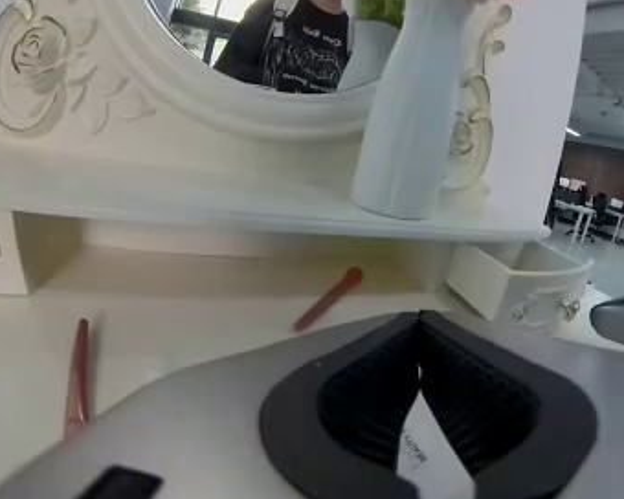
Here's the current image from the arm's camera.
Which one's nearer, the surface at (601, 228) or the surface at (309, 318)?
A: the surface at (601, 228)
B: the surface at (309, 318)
B
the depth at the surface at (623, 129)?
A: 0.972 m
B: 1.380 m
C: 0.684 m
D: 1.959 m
D
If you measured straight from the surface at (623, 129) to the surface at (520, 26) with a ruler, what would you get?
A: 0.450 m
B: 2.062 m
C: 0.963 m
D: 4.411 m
D
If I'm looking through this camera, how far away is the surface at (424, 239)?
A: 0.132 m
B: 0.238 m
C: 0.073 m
B
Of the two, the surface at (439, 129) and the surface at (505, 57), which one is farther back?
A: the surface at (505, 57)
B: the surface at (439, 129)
A
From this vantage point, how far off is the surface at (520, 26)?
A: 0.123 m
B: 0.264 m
B
